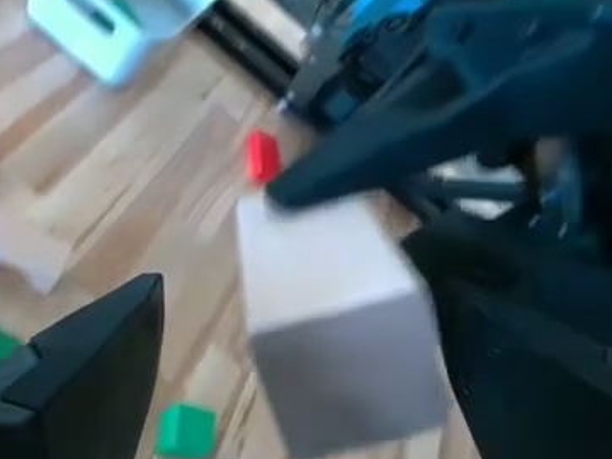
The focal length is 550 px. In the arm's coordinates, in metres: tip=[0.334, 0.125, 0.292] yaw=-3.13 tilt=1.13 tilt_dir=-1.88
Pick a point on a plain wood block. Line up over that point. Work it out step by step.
Plain wood block: pixel (335, 322)
Going straight down, the gripper lands at: (311, 303)
Gap right in the picture ~ -0.007 m, ignoring height (the point only appears right of the landing spot because of the viewpoint)
Gap up in the picture ~ -0.013 m
Picture right, in the arm's axes = (cos(yaw), sin(yaw)) = (cos(-3.13), sin(-3.13)) = (-1.000, -0.012)
Picture up, in the arm's axes = (-sin(yaw), cos(yaw)) = (0.012, -1.000)
Move = gap right * picture right + gap up * picture up = -0.007 * (-1.000, -0.012) + (-0.013) * (0.012, -1.000) = (0.007, 0.013) m
New position = tip + move = (0.334, 0.125) + (0.007, 0.013) = (0.341, 0.138) m
Length of the move = sqrt(0.007**2 + 0.013**2) = 0.015 m
Lined up before moving (within 0.02 m)? 0.015 < 0.02, so yes
